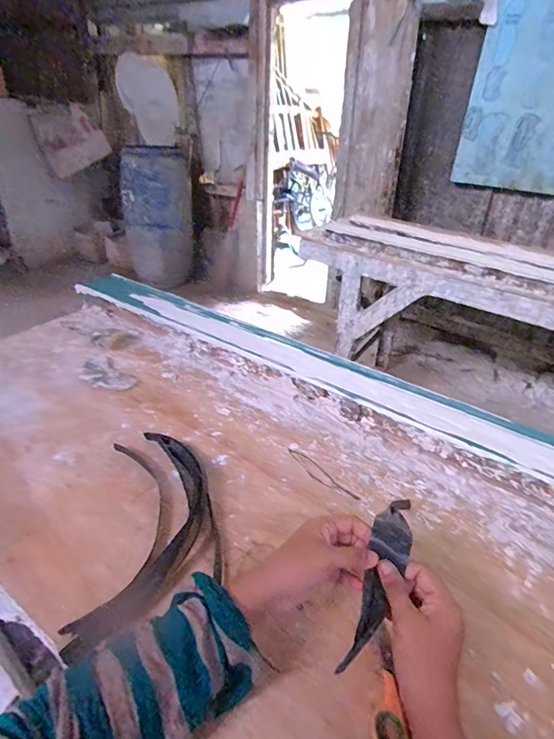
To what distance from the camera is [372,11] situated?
200.1cm

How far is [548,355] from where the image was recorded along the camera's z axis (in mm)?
2309

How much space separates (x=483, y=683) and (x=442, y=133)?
2.552 metres

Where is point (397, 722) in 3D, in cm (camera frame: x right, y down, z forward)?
(10.4, 30.5, 36.1)

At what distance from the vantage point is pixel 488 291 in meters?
1.321

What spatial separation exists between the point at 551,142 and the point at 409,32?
799 mm

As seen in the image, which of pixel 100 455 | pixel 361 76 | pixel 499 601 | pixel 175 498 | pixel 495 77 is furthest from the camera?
pixel 361 76

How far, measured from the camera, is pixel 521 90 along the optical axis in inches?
73.56

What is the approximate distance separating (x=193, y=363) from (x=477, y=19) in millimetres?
2183

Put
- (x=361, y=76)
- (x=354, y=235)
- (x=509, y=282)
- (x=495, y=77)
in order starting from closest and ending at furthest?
1. (x=509, y=282)
2. (x=354, y=235)
3. (x=495, y=77)
4. (x=361, y=76)

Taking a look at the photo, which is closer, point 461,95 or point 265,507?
point 265,507

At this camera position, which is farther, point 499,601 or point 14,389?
point 14,389

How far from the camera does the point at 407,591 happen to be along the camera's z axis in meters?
0.382

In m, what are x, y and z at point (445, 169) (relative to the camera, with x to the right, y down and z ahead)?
(0.945, -1.123, 2.345)

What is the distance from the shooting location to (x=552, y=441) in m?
0.605

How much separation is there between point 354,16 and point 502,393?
2068 millimetres

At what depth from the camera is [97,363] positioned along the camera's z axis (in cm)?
81.2

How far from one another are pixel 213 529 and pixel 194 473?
0.086m

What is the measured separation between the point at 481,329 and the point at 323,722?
2.526 metres

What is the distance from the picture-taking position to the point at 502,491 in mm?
592

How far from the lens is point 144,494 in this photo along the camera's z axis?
56.6cm

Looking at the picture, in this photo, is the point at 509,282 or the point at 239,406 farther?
the point at 509,282

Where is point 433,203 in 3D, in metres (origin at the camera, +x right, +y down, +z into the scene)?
(0.911, -0.968, 2.439)
